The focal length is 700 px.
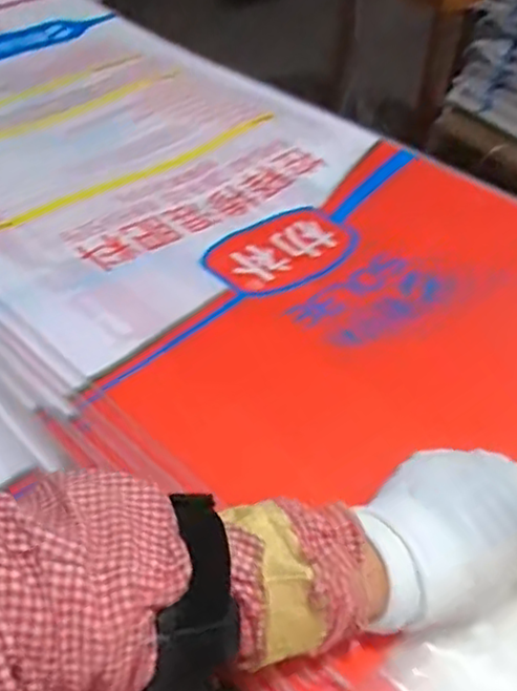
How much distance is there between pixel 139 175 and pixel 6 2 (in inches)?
16.80

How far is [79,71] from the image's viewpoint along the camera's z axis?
833mm

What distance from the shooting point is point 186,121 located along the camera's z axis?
2.423 feet

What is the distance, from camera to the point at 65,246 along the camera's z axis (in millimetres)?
559

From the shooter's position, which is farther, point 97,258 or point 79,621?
point 97,258

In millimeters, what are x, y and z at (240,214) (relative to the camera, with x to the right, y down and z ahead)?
(-17, -114, 629)

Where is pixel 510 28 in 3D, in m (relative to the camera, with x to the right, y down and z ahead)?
(0.634, -0.797, 1.881)

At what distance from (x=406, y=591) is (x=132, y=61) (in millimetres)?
736

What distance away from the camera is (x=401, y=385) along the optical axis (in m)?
0.491

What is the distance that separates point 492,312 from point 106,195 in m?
0.337

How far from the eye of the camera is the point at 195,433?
1.472ft

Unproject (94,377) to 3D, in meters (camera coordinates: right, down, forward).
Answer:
(-0.107, 0.021, 0.453)

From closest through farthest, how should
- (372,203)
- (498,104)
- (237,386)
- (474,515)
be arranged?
1. (474,515)
2. (237,386)
3. (372,203)
4. (498,104)

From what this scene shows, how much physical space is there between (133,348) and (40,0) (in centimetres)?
66.5

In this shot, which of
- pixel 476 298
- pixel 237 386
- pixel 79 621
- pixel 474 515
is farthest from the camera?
pixel 476 298

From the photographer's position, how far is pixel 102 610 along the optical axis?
9.54 inches

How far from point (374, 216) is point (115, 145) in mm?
277

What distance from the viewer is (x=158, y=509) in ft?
0.922

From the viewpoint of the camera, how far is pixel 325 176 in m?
0.673

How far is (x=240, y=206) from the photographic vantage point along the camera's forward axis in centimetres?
63.8

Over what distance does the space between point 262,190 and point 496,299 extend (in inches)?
9.22

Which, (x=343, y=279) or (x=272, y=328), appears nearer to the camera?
(x=272, y=328)

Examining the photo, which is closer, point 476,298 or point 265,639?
point 265,639
